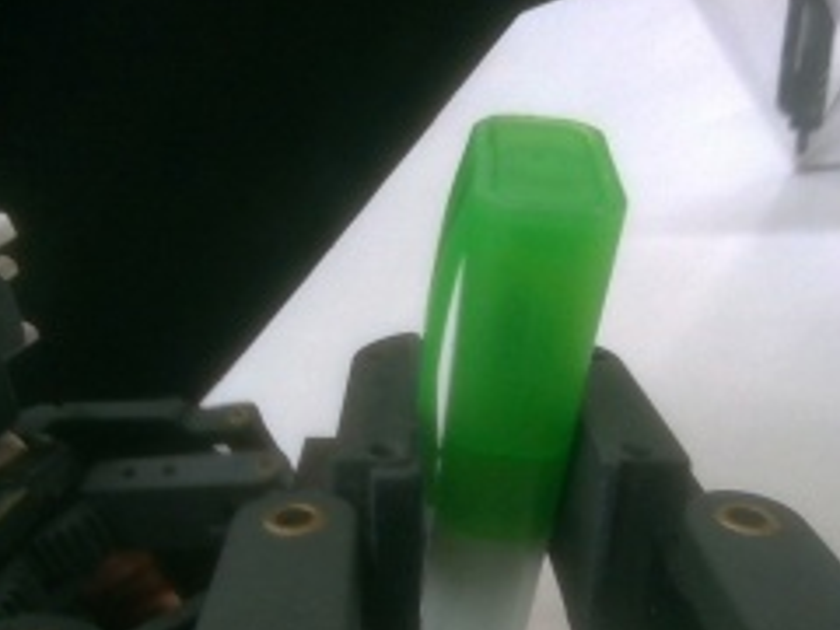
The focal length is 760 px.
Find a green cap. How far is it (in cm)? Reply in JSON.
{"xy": [533, 218], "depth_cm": 7.0}
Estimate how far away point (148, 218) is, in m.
1.20
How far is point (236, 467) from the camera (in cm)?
16.8
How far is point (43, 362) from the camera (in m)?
1.15
